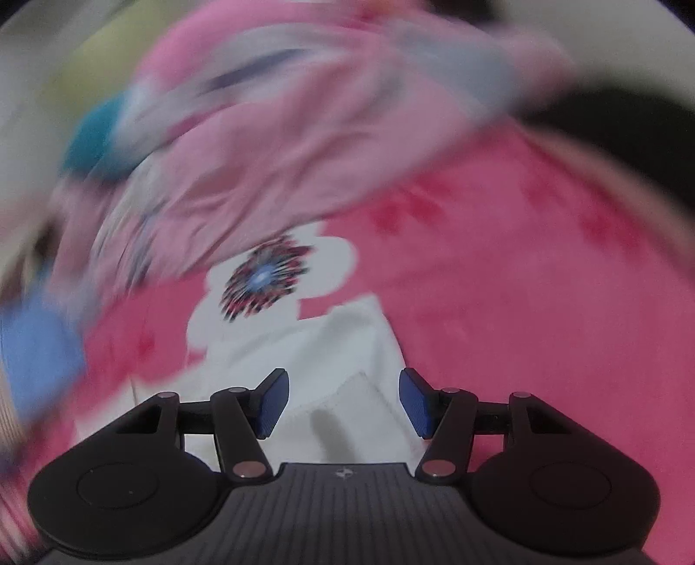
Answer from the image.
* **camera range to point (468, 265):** 26.1 centimeters.
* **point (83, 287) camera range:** 60.9 centimeters.
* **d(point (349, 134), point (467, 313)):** 29.6 centimeters.
